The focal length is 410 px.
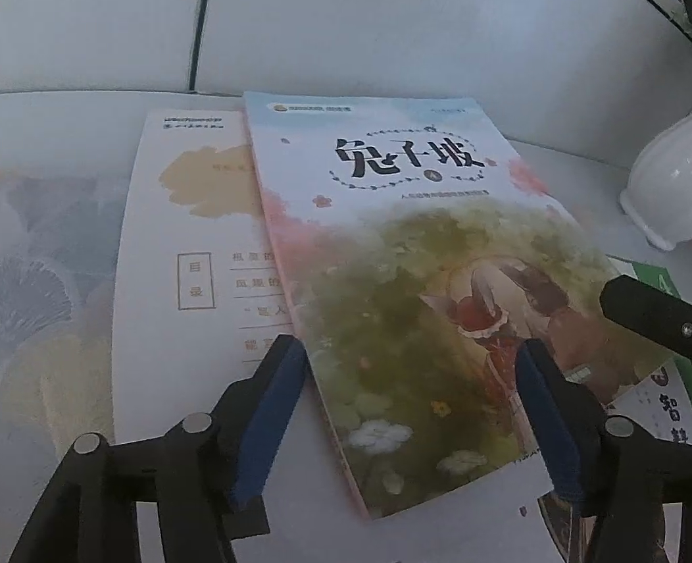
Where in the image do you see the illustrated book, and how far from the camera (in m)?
(413,276), 0.157 m

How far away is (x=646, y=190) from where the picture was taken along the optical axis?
262 mm

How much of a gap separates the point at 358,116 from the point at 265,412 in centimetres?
18.8

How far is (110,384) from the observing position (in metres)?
0.112

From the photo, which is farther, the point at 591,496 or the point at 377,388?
the point at 377,388

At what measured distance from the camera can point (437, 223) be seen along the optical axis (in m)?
0.179

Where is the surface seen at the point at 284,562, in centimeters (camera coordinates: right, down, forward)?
(-2.1, 8.1, 9.5)

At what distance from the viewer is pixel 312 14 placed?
0.652 ft

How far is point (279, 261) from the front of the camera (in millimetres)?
151

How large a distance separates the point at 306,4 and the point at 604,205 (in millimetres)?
276

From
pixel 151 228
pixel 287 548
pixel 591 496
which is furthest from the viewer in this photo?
pixel 151 228

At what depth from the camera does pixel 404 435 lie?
0.118 m

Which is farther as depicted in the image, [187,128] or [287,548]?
[187,128]

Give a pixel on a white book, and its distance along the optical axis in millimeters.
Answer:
[183, 263], 149 millimeters

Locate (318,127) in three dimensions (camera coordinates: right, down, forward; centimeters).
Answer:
(-1.7, -8.4, 21.2)

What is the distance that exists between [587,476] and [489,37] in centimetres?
26.5

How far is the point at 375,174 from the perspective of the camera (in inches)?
7.61

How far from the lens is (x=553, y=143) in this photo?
0.317m

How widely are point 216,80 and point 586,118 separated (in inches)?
12.11
